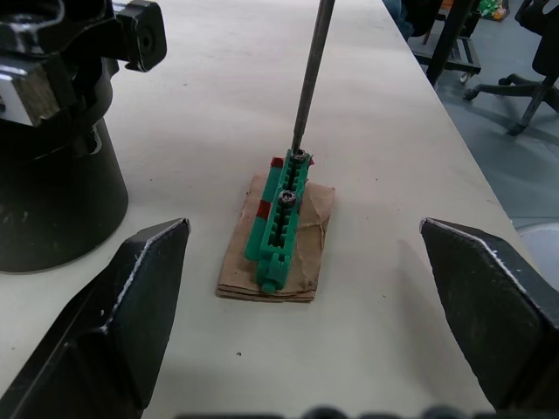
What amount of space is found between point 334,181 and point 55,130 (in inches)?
3.54

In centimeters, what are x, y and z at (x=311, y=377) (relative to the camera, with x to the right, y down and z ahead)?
(0.7, 4.0, 8.0)

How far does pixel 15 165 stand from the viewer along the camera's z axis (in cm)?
7.1

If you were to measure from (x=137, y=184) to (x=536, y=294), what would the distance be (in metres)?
0.117

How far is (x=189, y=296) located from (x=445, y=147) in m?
0.126

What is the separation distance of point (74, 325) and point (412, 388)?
73 millimetres

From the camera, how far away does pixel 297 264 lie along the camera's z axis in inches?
3.83

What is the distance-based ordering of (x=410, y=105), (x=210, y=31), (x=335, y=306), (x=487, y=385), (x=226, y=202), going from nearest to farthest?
(x=487, y=385) < (x=335, y=306) < (x=226, y=202) < (x=410, y=105) < (x=210, y=31)

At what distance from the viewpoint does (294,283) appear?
0.094 meters

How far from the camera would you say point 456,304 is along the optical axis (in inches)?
3.15

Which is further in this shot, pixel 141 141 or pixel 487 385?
pixel 141 141

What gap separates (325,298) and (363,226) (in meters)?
0.031

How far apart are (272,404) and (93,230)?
6.7 centimetres

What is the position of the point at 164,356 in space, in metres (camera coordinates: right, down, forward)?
(-0.027, 0.036, 0.081)

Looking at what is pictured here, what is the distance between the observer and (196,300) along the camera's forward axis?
3.63 inches

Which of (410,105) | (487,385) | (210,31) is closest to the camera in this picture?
(487,385)

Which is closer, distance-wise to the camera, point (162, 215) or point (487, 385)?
point (487, 385)

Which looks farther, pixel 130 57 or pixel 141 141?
pixel 141 141

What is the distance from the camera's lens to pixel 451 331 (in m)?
0.090

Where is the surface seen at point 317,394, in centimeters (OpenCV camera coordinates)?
(0.8, 4.3, 7.7)

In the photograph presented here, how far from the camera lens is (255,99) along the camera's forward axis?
0.170 meters

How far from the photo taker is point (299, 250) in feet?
0.329

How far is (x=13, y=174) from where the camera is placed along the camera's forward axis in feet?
0.238
